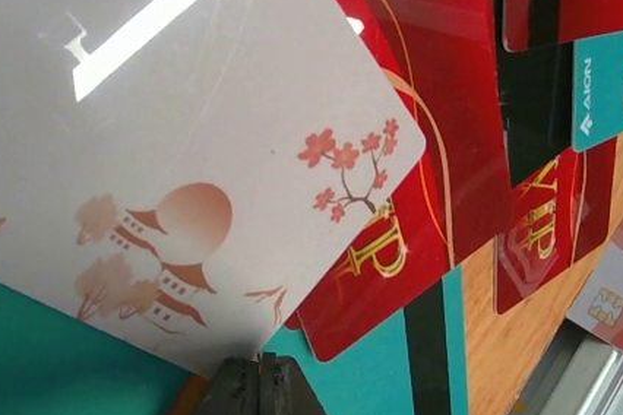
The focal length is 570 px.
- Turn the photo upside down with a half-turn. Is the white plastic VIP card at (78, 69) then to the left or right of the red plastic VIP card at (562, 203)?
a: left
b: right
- b
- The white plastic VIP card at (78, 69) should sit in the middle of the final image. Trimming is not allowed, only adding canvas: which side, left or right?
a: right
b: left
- b
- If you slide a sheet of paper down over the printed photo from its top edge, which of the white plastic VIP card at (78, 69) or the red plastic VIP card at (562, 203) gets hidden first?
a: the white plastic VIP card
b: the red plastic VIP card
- a
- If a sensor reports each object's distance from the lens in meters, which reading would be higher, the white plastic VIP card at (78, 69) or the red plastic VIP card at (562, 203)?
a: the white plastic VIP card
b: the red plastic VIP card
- b
